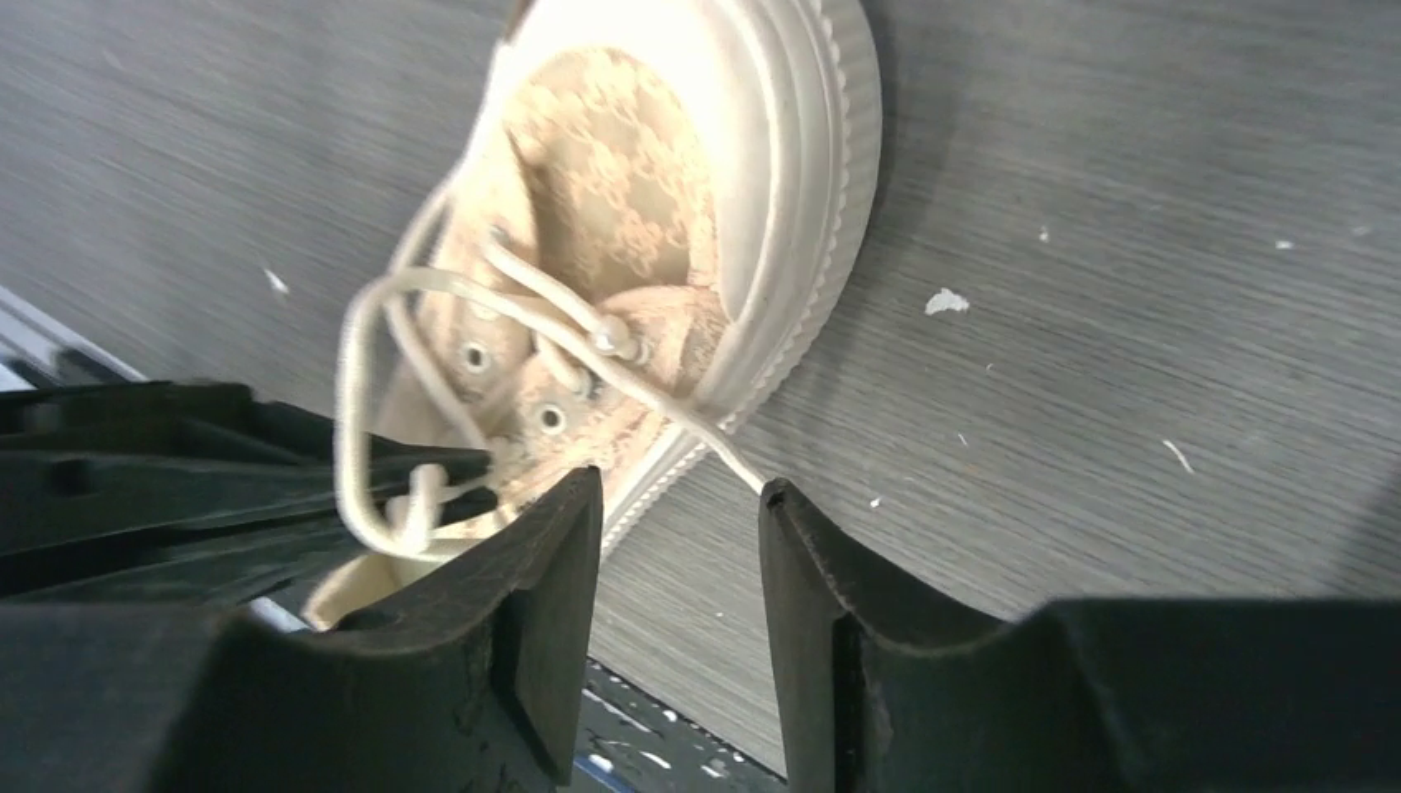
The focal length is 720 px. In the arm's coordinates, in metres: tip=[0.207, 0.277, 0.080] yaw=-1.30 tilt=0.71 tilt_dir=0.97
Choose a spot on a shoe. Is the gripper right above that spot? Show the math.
Shoe: at (650, 205)
Spot straight below the gripper: (799, 391)
Gap right in the picture ≈ -0.028 m
Gap up in the picture ≈ 0.053 m
Picture right, in the arm's axes = (cos(yaw), sin(yaw)) = (cos(-1.30), sin(-1.30)) = (0.267, -0.964)
Picture up, in the arm's axes = (-sin(yaw), cos(yaw)) = (0.964, 0.267)
Move = gap right · picture right + gap up · picture up = -0.028 · (0.267, -0.964) + 0.053 · (0.964, 0.267) = (0.044, 0.041) m
Goal = tip + move = (0.207, 0.277) + (0.044, 0.041) = (0.251, 0.318) m
Length of the move = √(0.044² + 0.041²) = 0.060 m
Lined up (within 0.02 m)? 0.060 ≥ 0.02, so no
